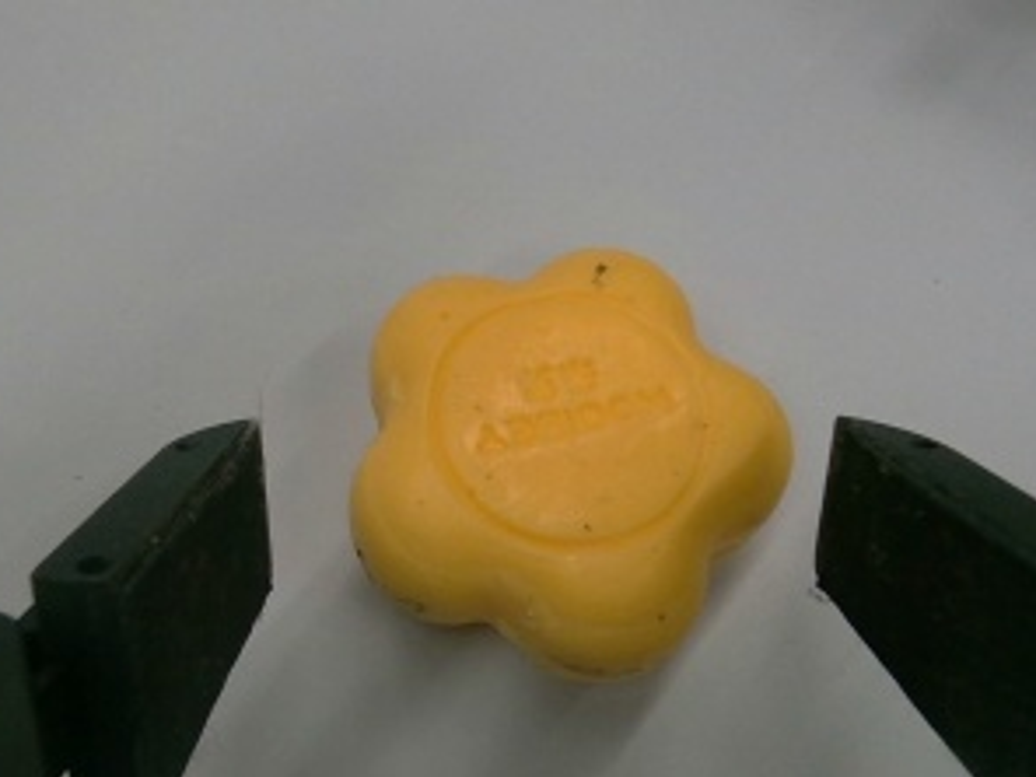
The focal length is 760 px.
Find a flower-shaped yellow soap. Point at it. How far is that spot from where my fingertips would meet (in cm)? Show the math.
Where the fingertips would meet: pixel (534, 463), depth ≈ 11.2 cm
Flower-shaped yellow soap: pixel (575, 463), depth ≈ 10.0 cm
Ahead = object depth - fingertip depth = 10.0 - 11.2 = -1.2 cm
Right of the fingertips ≈ 0.4 cm
Down from the fingertips ≈ -0.1 cm
Straight-line distance = √(ahead² + right² + down²) = √((-1.2)² + 0.4² + (-0.1)²) = 1.3 cm
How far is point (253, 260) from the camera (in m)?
0.15
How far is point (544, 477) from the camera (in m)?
0.10
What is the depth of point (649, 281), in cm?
11.5
